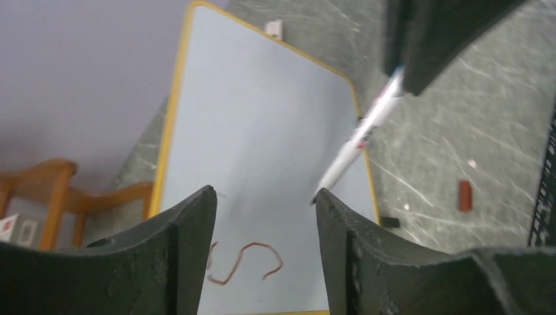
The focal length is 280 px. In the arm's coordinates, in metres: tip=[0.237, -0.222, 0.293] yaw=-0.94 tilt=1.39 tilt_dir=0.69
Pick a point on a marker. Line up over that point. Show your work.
Marker: at (389, 98)
Where the gripper would land: (344, 265)
Error right in the image: about 0.069 m
Error up in the image: about 0.038 m
Image right, in the arm's axes = (cos(yaw), sin(yaw)) = (cos(-0.94), sin(-0.94)) = (0.590, -0.808)
Image up, in the arm's axes = (-sin(yaw), cos(yaw)) = (0.808, 0.590)
Move = error right * image right + error up * image up = 0.069 * (0.590, -0.808) + 0.038 * (0.808, 0.590) = (0.071, -0.033) m
Target = tip + move = (0.237, -0.222) + (0.071, -0.033) = (0.308, -0.255) m
Length of the move = sqrt(0.071^2 + (-0.033)^2) = 0.078 m
Already lined up (within 0.02 m)? 0.078 >= 0.02, so no
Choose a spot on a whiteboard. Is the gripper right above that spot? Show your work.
Whiteboard: at (261, 119)
Where the gripper would land: (344, 265)
Error right in the image: about -0.056 m
Error up in the image: about 0.140 m
Image right, in the arm's axes = (cos(yaw), sin(yaw)) = (cos(-0.94), sin(-0.94)) = (0.590, -0.808)
Image up, in the arm's axes = (-sin(yaw), cos(yaw)) = (0.808, 0.590)
Move = error right * image right + error up * image up = -0.056 * (0.590, -0.808) + 0.140 * (0.808, 0.590) = (0.080, 0.128) m
Target = tip + move = (0.237, -0.222) + (0.080, 0.128) = (0.317, -0.094) m
Length of the move = sqrt(0.080^2 + 0.128^2) = 0.151 m
Lined up (within 0.02 m)? 0.151 >= 0.02, so no
